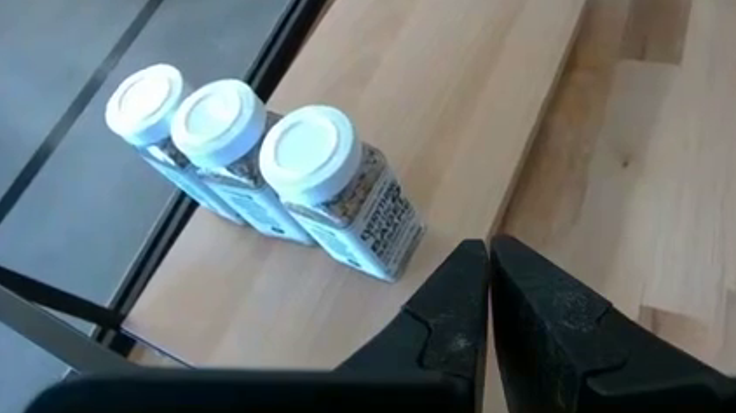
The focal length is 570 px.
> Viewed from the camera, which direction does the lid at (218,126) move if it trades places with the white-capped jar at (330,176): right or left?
right
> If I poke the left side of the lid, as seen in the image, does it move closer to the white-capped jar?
yes
